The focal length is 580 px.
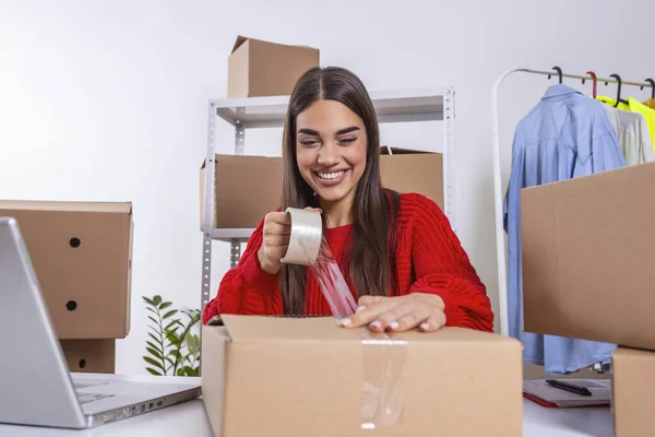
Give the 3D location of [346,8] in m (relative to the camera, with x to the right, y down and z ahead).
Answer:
(0.08, -0.92, 2.53)

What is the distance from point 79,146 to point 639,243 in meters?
2.50

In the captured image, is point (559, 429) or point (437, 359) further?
point (559, 429)

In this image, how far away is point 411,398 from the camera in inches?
16.6

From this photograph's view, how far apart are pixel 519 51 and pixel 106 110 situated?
5.99 ft

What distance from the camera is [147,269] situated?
2.54 m

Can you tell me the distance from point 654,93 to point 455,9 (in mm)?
880

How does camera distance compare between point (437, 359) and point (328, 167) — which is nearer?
point (437, 359)

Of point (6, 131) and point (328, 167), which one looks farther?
point (6, 131)

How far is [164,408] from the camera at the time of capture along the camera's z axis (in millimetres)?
662

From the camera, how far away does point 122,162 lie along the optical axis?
102 inches

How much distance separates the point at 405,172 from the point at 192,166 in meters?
1.20

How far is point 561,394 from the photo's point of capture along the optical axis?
74 centimetres

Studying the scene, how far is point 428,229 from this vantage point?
112 cm

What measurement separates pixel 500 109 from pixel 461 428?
7.06 ft

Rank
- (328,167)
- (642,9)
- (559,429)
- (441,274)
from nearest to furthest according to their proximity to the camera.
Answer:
1. (559,429)
2. (441,274)
3. (328,167)
4. (642,9)

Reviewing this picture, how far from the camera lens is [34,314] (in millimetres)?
481

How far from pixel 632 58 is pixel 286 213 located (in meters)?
2.13

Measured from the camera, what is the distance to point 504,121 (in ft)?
7.81

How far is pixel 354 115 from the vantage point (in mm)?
1128

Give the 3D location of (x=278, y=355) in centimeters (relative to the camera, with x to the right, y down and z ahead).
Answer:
(-3, 10, 41)

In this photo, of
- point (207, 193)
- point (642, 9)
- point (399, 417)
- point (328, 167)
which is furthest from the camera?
point (642, 9)

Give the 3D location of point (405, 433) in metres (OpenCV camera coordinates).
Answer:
(0.06, 0.16, 0.42)
